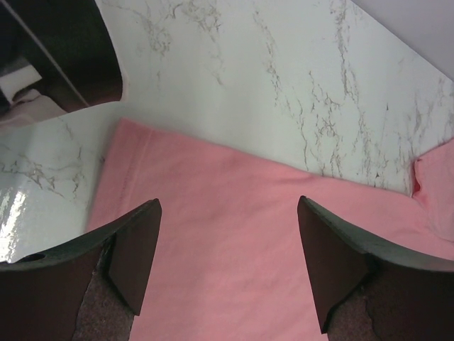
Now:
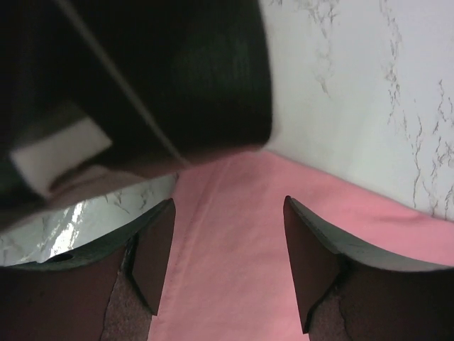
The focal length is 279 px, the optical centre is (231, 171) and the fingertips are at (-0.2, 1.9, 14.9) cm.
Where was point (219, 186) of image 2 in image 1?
[141, 165]
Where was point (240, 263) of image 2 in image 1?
[169, 230]
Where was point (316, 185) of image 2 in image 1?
[223, 158]
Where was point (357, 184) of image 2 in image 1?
[256, 155]
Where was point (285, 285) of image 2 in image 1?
[213, 246]
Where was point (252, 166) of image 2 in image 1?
[167, 146]
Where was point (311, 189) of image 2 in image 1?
[220, 161]
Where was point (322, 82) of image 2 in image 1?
[217, 77]
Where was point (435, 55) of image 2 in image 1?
[302, 53]
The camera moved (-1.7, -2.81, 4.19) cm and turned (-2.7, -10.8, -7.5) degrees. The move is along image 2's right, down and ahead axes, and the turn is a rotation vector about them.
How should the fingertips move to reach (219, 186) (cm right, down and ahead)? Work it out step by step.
Match in image 1: (141, 165)
Lens distortion: small
Corrected for the turn = (141, 165) rotated by (2.7, 10.8, 7.5) degrees = (198, 144)
Shift in y = 144 − 186 = -42 px
Pixels from centre = 144 − 171 = -27 px
Depth = (focal length × move down − pixels from centre × move ahead) ÷ shift = (279 × (-2.81) − (-27) × 4.19) ÷ (-42) = (-783.99 − (-113.13)) ÷ (-42) = -670.86 ÷ (-42) = 16.0 cm
Right of the camera = (x − centre x) × depth ÷ focal length = (219 − 231) × 16.0 ÷ 279 = -0.7 cm
Down from the camera = (y − centre y) × depth ÷ focal length = (186 − 171) × 16.0 ÷ 279 = 0.9 cm
Offset = (right, down, depth) − fingertips = (-0.7, 0.9, 16.0) − (-0.2, 1.9, 14.9) = (-0.5, -1.0, 1.1) cm
Between the fingers? maybe
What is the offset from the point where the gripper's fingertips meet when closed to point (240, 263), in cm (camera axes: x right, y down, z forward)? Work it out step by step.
Match in image 1: (169, 230)
Lens distortion: small
Corrected for the turn = (169, 230) rotated by (2.7, 10.8, 7.5) degrees = (217, 210)
Shift in y = 210 − 263 = -53 px
Pixels from centre = 210 − 171 = 39 px
Depth = (focal length × move down − pixels from centre × move ahead) ÷ shift = (279 × (-2.81) − 39 × 4.19) ÷ (-53) = (-783.99 − 163.41) ÷ (-53) = -947.4 ÷ (-53) = 17.9 cm
Right of the camera = (x − centre x) × depth ÷ focal length = (240 − 231) × 17.9 ÷ 279 = 0.6 cm
Down from the camera = (y − centre y) × depth ÷ focal length = (263 − 171) × 17.9 ÷ 279 = 5.9 cm
Offset = (right, down, depth) − fingertips = (0.6, 5.9, 17.9) − (-0.2, 1.9, 14.9) = (0.8, 4.0, 3.0) cm
Between the fingers? no
